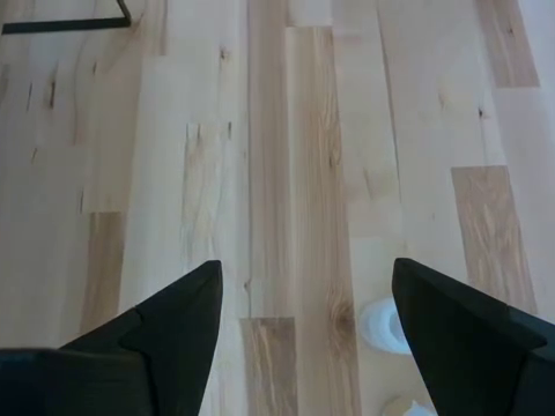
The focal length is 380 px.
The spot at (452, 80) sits 335 millimetres from the camera.
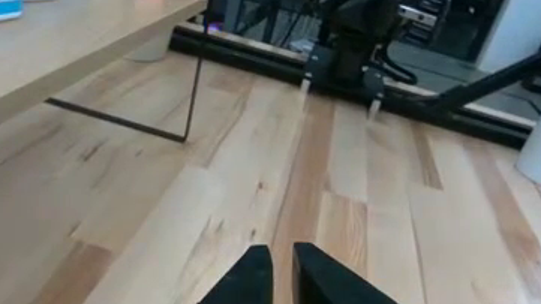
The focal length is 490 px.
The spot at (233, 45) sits 792 millimetres from the camera.
